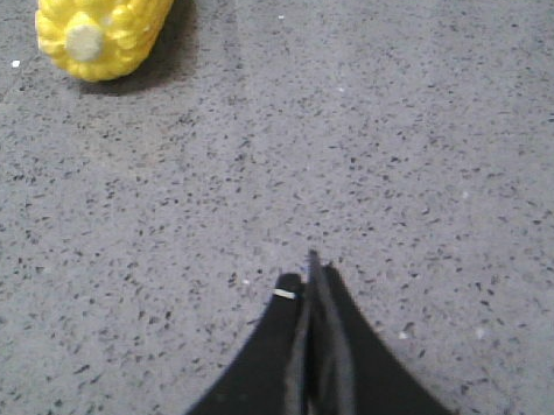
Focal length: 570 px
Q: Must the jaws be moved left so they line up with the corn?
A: Yes.
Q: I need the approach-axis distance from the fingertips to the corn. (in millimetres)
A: Close to 137 millimetres.
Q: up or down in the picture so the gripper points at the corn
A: Move up in the image.
